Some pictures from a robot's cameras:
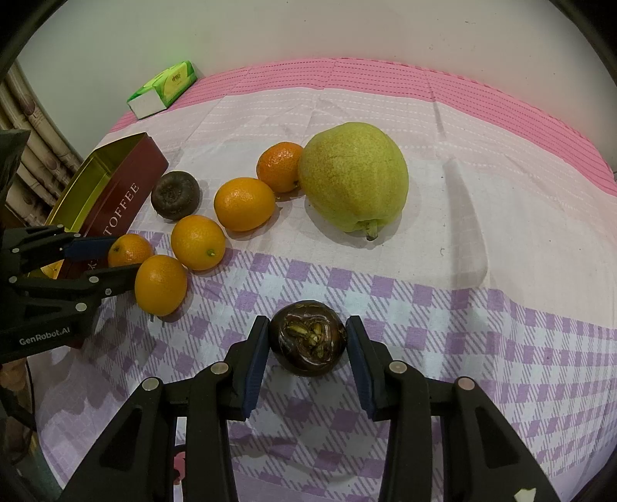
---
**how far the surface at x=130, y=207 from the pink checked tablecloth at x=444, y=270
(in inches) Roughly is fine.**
Roughly 11 inches

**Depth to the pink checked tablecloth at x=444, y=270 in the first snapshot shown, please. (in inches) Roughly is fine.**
Roughly 5 inches

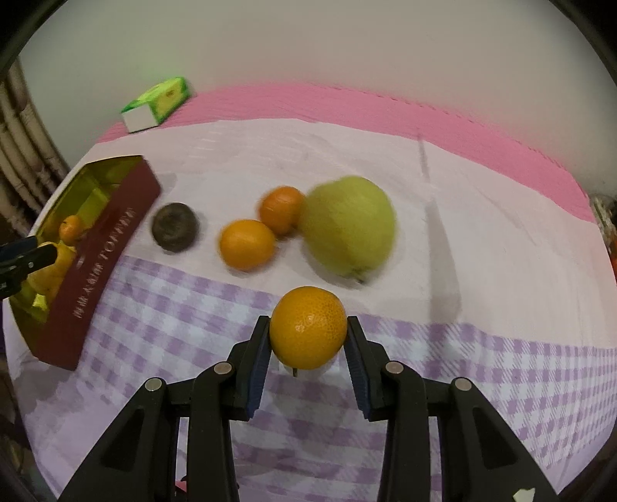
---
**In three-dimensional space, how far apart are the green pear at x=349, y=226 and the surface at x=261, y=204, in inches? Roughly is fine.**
Roughly 3 inches

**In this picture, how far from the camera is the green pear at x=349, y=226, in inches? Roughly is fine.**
Roughly 5 inches

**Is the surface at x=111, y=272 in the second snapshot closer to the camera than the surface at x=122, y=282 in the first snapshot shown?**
No

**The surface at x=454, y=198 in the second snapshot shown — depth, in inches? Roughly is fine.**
Roughly 8 inches

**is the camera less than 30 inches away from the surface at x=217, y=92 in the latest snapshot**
Yes

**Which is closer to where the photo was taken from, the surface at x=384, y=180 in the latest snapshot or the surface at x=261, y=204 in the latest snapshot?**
The surface at x=261, y=204 in the latest snapshot

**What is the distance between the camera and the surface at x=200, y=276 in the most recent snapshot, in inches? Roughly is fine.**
Roughly 7 inches

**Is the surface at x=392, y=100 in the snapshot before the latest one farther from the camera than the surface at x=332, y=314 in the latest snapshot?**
Yes

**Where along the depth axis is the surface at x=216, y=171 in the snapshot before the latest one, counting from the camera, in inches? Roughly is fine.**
Roughly 8 inches

